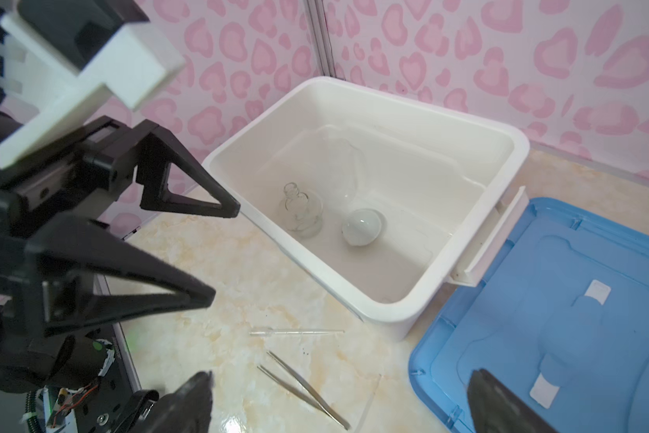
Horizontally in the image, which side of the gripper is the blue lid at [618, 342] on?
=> right
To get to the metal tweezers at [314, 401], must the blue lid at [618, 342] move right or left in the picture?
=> left
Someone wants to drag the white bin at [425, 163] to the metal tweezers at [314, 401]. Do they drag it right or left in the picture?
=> left
